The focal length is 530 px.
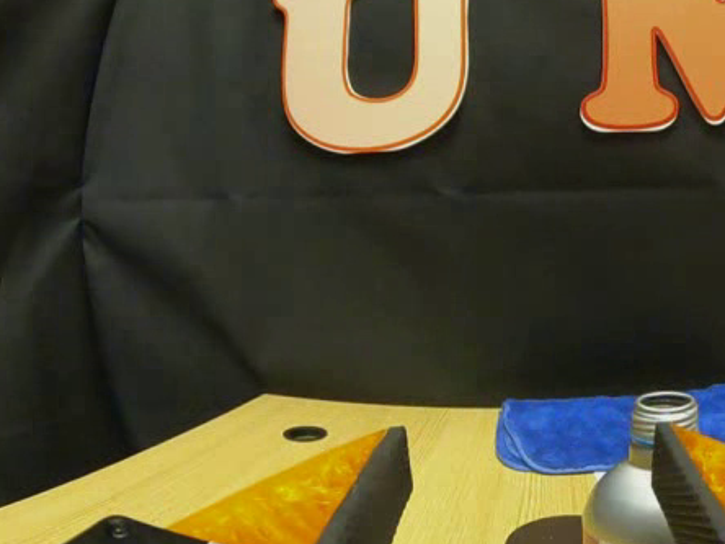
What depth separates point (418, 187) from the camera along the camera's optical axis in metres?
0.586

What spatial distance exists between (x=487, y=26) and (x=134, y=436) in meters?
0.879

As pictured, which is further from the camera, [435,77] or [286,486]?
[435,77]

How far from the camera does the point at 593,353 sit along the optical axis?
1.840 ft

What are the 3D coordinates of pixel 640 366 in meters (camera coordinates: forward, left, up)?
(0.546, -0.319, -0.137)

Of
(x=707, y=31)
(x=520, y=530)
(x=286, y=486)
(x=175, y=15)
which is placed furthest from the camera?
(x=175, y=15)

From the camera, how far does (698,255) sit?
498mm

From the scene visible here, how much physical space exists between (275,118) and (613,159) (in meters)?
0.417

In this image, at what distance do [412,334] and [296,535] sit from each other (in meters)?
0.534

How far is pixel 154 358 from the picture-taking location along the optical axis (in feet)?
2.474

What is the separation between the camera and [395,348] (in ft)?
2.090

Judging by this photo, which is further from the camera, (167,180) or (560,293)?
(167,180)

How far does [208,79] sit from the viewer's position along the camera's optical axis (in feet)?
2.178

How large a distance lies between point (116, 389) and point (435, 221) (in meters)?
0.614

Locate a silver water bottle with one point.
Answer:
(636, 543)

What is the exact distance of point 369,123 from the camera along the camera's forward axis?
59.5 centimetres

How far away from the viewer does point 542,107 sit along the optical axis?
523 mm

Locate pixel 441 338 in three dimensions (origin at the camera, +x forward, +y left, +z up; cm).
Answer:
(61.5, -9.1, -9.1)
